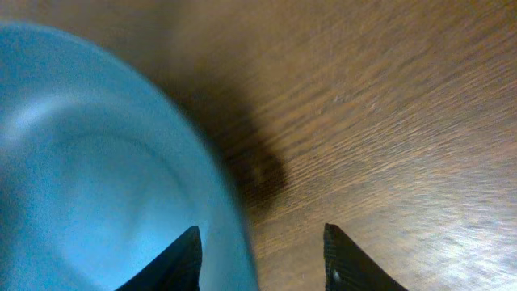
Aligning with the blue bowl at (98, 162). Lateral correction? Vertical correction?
left: 0.090 m and up: 0.001 m
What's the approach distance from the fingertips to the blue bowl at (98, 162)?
approx. 0.057 m
